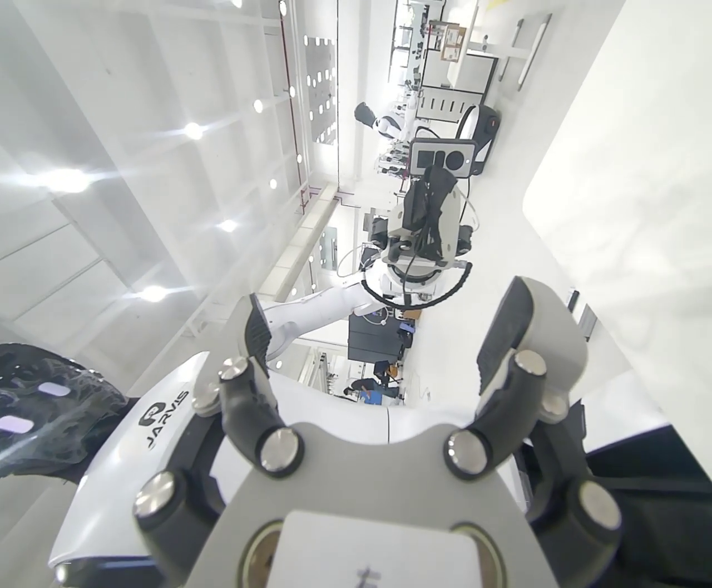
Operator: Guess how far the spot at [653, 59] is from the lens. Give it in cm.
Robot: around 32.4 cm
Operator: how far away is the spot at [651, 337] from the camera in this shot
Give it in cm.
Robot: around 27.8 cm
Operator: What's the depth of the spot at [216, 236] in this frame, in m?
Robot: around 5.029 m
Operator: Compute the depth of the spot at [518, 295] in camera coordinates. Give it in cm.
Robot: around 9.0 cm
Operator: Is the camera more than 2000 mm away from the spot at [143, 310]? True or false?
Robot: true
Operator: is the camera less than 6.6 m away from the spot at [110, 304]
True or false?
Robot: true
